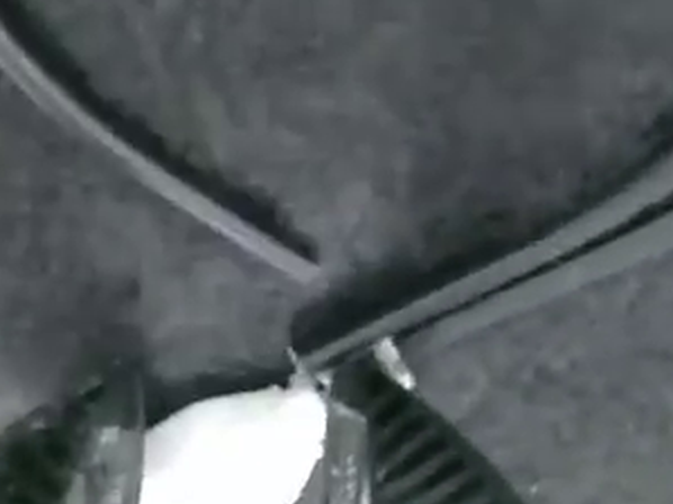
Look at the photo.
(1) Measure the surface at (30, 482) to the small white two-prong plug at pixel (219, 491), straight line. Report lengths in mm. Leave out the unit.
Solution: 24
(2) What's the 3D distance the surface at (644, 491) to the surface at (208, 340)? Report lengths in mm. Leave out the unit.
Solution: 70
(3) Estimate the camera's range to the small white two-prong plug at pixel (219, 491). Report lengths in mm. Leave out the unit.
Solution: 116
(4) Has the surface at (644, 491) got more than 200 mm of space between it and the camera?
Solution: no
